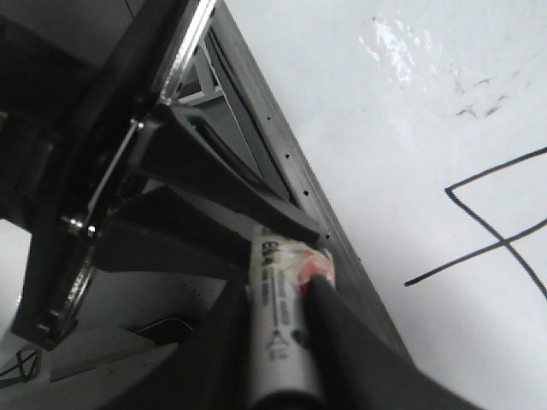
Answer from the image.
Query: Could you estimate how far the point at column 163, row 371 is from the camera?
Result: approximately 72 millimeters
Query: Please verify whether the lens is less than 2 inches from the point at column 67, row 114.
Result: nope
